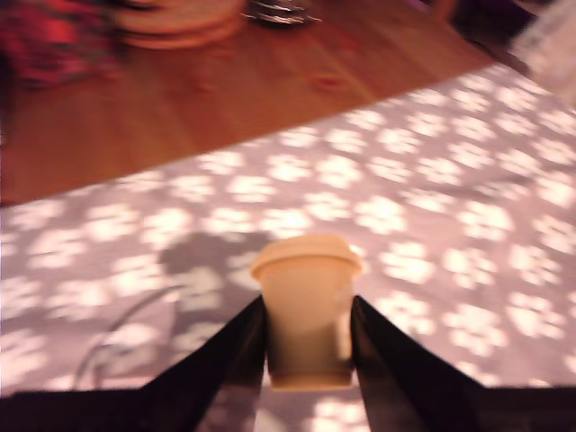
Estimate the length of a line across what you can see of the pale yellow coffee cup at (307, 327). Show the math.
Real size ≈ 4.2 cm
Endpoints: (305, 236), (310, 389)
Size in pixels = √((310 - 305)² + (389 - 236)²) = 153 px
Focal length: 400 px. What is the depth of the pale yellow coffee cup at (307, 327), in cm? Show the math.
Distance from the camera = focal length · real size / size in pixels = 400 · 4.2 / 153 = 11.0 cm
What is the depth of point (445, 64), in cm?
46.0
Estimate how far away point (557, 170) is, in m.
0.34
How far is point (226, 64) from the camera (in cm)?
45.2
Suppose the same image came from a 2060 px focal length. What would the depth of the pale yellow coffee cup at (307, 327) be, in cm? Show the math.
Distance from the camera = focal length · real size / size in pixels = 2060 · 4.2 / 153 = 56.5 cm
